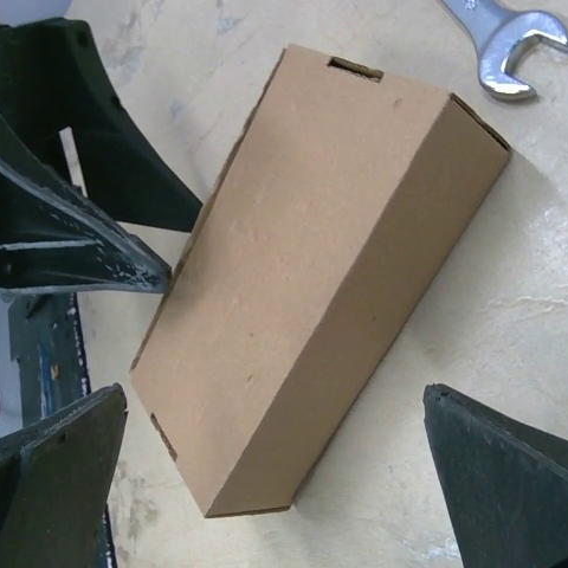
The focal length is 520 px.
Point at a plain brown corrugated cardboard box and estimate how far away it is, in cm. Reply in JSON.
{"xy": [367, 160], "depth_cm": 18.1}
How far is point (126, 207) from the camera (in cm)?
27.1
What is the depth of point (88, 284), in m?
0.23
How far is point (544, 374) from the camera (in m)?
0.17
